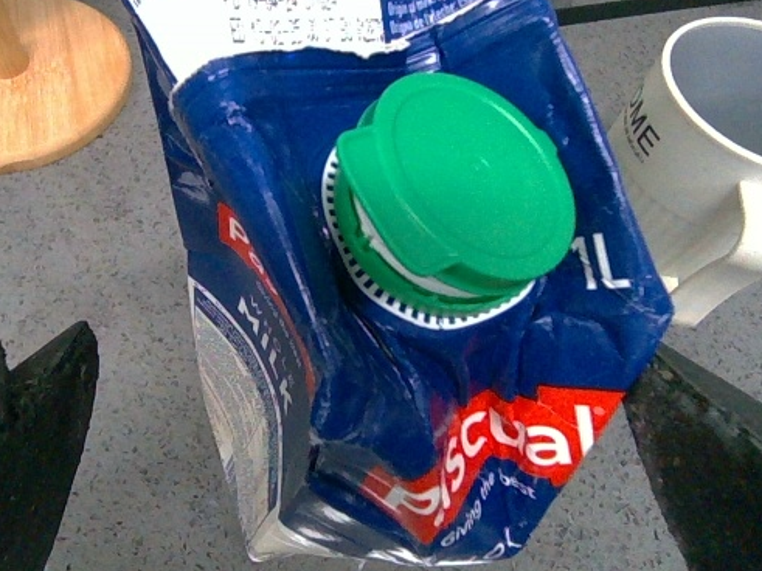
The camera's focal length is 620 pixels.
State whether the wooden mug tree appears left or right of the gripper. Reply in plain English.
Left, as far as I can tell.
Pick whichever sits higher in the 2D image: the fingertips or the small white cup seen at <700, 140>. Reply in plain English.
The small white cup seen at <700, 140> is higher in the 2D image.
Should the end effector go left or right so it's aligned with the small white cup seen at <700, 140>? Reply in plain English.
Should be right.
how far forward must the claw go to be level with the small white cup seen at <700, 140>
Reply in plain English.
About 0.128 m along the axis.
